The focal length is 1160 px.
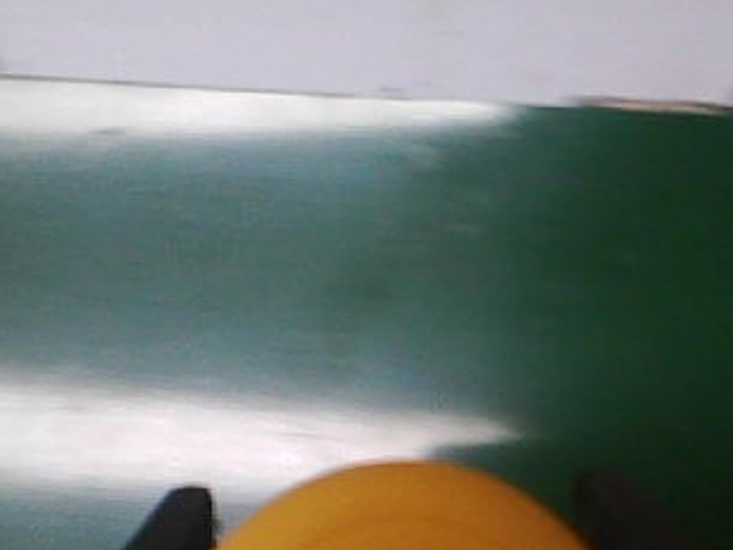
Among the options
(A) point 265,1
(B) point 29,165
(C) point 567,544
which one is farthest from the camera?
(A) point 265,1

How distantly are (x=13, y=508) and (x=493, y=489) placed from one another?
0.169 metres

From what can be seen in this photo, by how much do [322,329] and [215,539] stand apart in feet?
0.435

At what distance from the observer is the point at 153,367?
0.788 feet

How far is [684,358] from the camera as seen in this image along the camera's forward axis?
0.225m

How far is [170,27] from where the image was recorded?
0.324 m

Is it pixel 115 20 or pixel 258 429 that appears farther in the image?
pixel 115 20

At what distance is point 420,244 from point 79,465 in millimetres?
82

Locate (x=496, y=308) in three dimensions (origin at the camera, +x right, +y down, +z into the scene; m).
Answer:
(0.026, 0.007, 0.231)

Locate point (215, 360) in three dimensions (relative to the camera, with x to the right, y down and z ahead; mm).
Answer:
(-31, 17, 238)

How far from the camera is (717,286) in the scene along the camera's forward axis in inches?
8.88

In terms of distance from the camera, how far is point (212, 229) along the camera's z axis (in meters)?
0.242

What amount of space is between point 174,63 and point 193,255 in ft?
0.320

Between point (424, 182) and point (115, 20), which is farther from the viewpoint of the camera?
point (115, 20)

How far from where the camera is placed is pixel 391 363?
23.3cm

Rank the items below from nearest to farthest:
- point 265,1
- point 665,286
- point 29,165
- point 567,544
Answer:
point 567,544, point 665,286, point 29,165, point 265,1

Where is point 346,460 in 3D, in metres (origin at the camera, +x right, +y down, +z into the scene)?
(-0.004, 0.037, 0.232)

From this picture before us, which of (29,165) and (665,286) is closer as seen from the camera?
(665,286)

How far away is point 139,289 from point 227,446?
0.123 ft

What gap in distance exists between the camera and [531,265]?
231mm

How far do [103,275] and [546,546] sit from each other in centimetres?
16.9

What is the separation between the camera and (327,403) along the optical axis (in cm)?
23.4

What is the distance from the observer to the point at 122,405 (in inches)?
9.44
